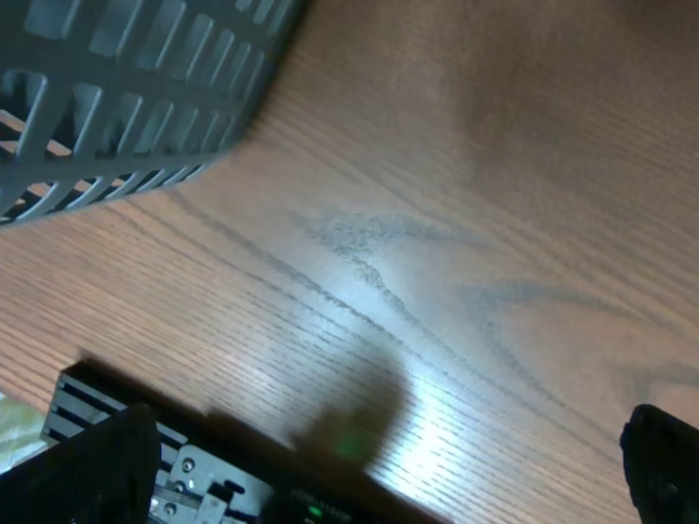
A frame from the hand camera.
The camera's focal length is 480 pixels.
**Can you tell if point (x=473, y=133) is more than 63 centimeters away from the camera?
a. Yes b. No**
b

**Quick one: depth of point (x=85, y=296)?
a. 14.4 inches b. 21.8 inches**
a

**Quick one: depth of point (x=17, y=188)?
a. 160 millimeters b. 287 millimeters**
a

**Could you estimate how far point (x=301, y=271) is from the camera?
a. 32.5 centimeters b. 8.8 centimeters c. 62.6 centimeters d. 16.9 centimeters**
a

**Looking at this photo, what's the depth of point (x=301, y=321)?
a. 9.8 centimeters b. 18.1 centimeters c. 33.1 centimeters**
c

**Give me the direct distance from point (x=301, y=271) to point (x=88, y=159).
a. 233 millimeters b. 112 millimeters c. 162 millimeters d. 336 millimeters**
c

